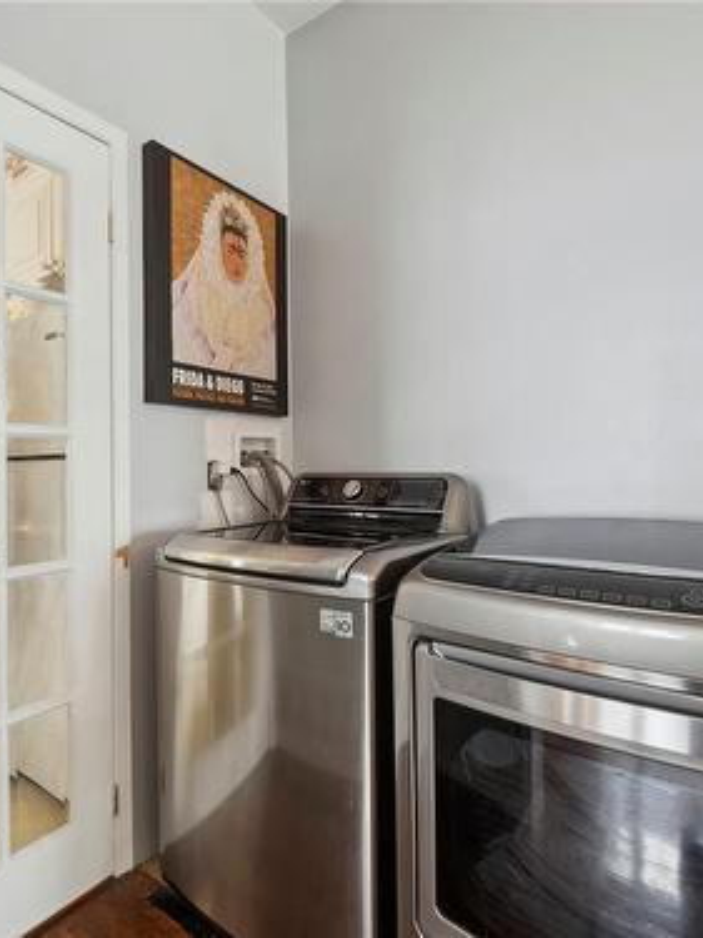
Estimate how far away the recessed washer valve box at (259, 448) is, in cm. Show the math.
Edges: (237, 450), (277, 450)
Physical size ≈ 14.0 cm
Size in pixels = 277 − 237 = 40 px
Focal length ≈ 580 px
Depth = focal length × physical size / size in pixels = 580 × 14.0 / 40 = 203.0 cm
